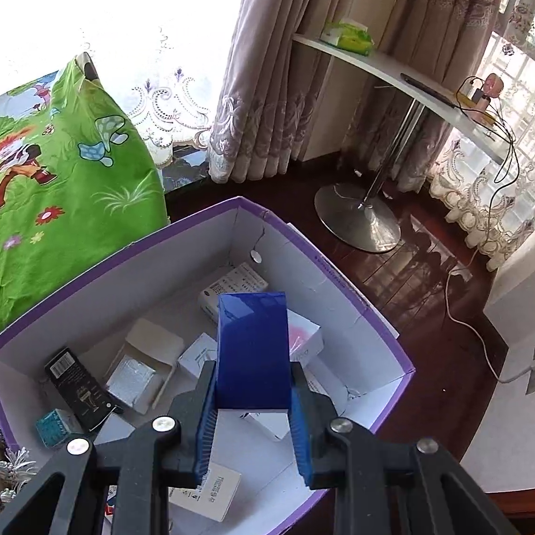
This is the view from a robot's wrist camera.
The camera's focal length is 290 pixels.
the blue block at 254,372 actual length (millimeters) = 46
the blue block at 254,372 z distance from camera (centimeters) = 11
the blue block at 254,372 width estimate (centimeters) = 3
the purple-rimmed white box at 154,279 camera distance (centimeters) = 29
